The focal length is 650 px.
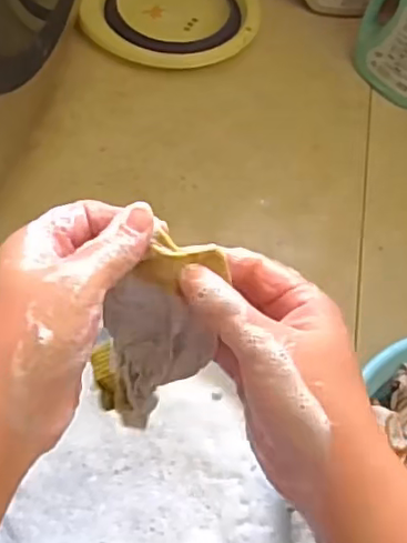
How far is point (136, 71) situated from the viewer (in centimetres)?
104.7

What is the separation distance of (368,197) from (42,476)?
61.5cm

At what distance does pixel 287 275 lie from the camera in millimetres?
309

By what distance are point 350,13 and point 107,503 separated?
0.94m

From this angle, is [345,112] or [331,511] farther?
[345,112]

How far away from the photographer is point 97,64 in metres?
1.04

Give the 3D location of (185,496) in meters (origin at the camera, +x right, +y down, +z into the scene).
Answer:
(-0.018, 0.223, 0.666)

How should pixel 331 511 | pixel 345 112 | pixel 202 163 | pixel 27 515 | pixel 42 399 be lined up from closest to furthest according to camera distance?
pixel 42 399 < pixel 331 511 < pixel 27 515 < pixel 202 163 < pixel 345 112

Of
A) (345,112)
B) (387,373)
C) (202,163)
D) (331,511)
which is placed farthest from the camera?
(345,112)

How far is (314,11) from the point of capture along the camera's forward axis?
3.798 feet

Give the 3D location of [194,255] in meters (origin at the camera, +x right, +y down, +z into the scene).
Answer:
(-0.004, -0.007, 0.291)

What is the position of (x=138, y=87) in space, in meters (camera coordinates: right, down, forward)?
(-0.106, -0.300, 1.031)

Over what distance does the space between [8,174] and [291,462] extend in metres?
0.71

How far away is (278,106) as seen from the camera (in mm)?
1022

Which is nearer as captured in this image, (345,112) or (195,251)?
(195,251)

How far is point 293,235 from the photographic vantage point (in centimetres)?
90.8

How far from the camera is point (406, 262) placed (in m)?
0.95

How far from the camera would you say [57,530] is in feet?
2.05

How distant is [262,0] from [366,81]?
9.30 inches

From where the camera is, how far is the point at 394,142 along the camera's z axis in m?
1.04

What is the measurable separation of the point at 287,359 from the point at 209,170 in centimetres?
69.8

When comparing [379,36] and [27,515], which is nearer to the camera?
[27,515]

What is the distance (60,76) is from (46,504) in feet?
2.16
